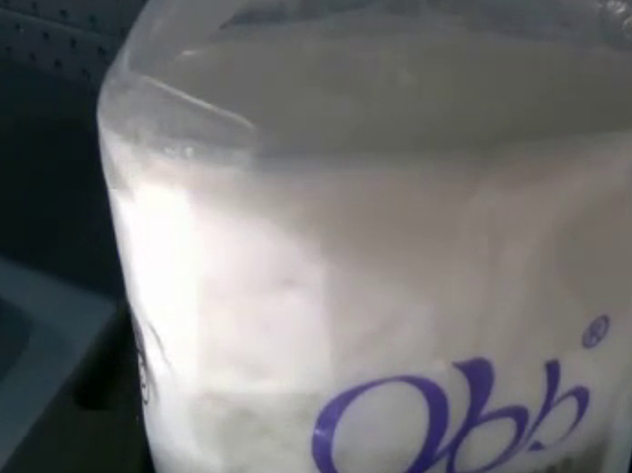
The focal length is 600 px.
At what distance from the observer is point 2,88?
0.47m

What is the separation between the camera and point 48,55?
1.515ft

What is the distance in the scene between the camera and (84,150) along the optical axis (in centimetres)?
41.8

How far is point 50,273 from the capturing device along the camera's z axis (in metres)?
0.35

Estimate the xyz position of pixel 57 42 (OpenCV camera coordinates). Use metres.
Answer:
(-0.192, -0.143, 0.449)

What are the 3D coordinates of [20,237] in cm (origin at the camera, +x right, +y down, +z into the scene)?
(-18.3, 0.1, 37.2)

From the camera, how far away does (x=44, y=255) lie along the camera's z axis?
36.2 cm

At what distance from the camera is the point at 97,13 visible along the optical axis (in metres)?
0.42

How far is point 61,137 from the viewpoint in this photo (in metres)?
0.43

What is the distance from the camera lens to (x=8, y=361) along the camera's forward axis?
31.9 centimetres

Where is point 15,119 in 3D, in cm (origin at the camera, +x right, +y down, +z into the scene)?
(-22.3, -8.7, 44.7)

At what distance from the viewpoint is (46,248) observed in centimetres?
36.5
